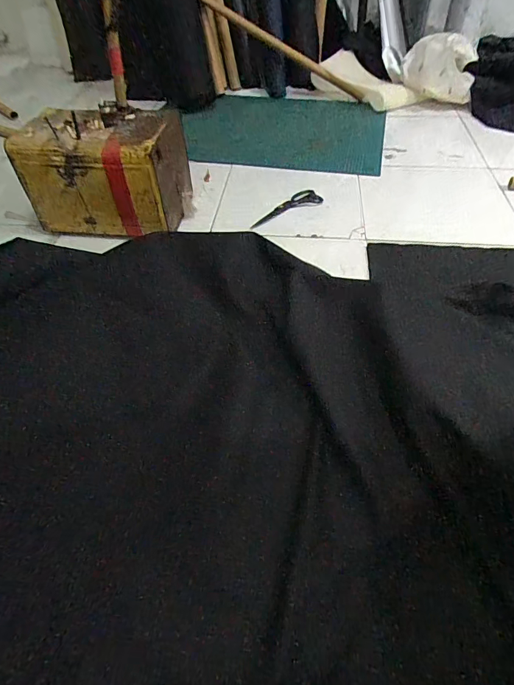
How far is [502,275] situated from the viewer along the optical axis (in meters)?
0.839

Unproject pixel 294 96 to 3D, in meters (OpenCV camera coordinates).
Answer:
(0.152, -1.001, 1.580)

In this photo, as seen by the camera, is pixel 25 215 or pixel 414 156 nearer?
pixel 25 215

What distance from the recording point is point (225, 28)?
132.7 centimetres

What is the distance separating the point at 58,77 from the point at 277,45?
3.372ft

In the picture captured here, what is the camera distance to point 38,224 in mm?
1001

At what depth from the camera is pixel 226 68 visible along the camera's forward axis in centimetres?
148.2

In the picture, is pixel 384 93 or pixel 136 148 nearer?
pixel 136 148

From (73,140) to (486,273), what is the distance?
3.065 feet

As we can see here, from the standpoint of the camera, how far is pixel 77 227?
0.955 meters

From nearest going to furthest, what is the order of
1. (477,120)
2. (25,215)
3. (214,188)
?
(25,215)
(214,188)
(477,120)

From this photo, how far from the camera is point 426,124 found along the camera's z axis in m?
1.395

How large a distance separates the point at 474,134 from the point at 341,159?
0.652m

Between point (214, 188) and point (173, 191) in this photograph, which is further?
point (214, 188)

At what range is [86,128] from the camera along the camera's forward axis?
33.96 inches

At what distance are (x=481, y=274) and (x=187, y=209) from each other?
0.706 meters

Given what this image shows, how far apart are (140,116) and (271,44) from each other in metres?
0.835

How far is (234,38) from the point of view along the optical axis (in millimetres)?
1367

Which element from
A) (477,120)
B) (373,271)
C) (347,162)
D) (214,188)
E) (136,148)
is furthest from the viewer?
(347,162)

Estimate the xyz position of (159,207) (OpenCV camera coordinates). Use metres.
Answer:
(-0.226, -0.314, 0.907)

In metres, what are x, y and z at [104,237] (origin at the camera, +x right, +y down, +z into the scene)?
(-0.380, -0.264, 0.978)

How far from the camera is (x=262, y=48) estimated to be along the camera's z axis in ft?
4.727

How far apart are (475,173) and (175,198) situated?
0.918 meters
